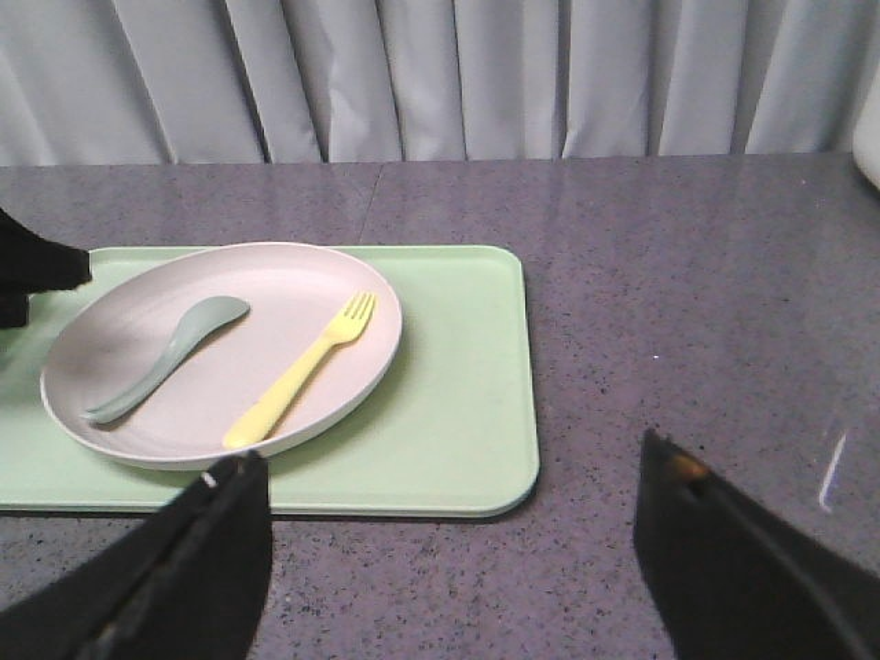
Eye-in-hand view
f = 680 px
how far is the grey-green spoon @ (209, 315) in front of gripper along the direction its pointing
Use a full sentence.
Looking down the gripper's axis, the fingertips are behind the grey-green spoon @ (209, 315) by 346 millimeters.

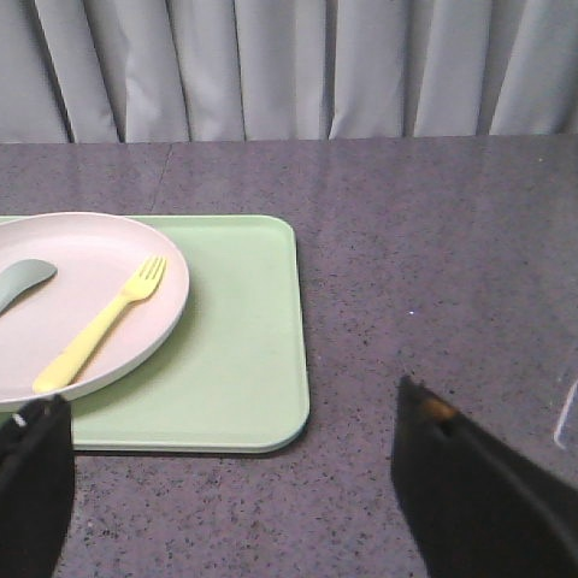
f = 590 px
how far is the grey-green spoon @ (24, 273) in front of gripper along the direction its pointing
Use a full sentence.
Looking down the gripper's axis, the fingertips are behind the grey-green spoon @ (24, 273) by 349 millimeters.

